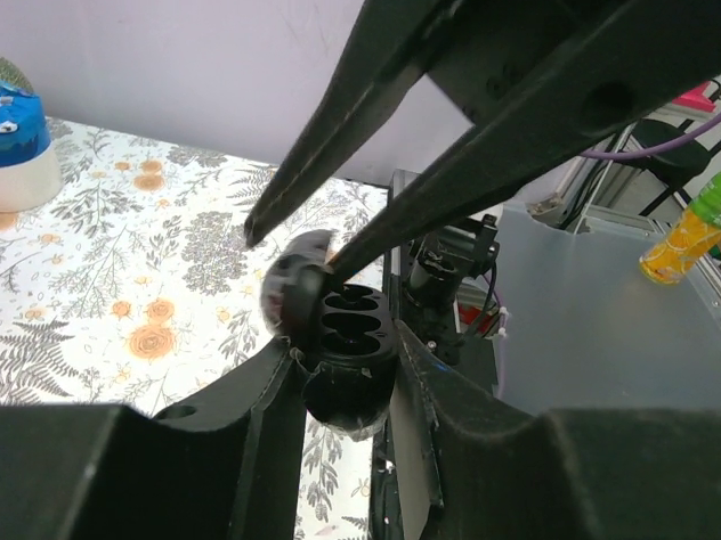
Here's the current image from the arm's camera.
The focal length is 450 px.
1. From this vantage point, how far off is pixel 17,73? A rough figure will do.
57 cm
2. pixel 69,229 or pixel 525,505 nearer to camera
pixel 525,505
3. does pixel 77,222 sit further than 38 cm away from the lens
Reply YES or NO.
YES
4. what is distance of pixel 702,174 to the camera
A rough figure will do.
169 cm
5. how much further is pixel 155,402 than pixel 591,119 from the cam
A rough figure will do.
32 cm
